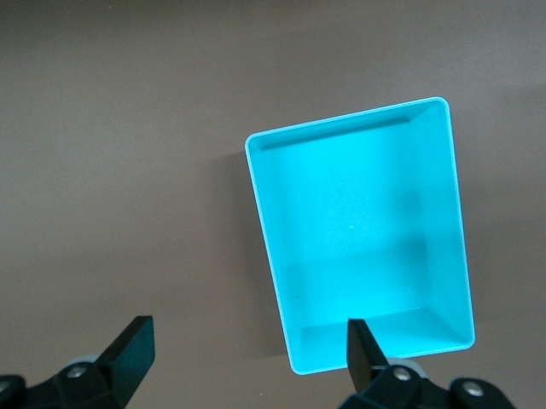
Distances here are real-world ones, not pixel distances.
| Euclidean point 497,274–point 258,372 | 41.0 cm |
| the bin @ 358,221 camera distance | 50.3 cm |
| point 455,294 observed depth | 43.9 cm |
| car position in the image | Not in the image |
